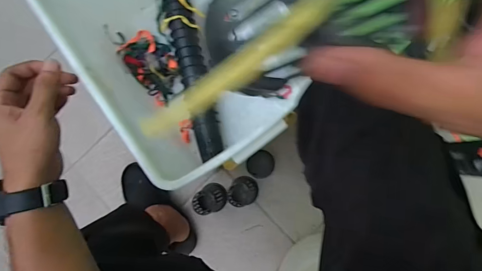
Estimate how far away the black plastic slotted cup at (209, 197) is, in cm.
79.3
